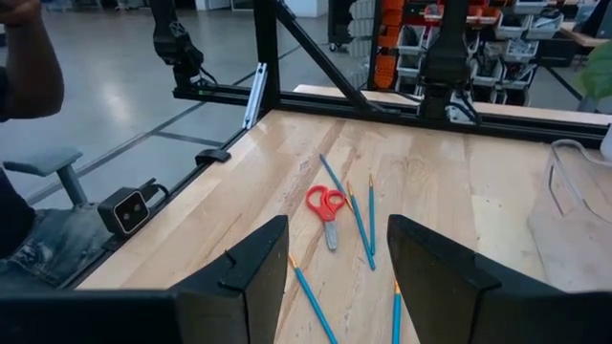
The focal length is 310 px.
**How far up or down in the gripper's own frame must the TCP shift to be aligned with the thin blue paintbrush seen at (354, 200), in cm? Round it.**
down: 14

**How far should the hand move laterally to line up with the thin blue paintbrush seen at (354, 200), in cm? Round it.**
right: 6

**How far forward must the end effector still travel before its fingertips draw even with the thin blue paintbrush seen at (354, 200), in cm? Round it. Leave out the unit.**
31

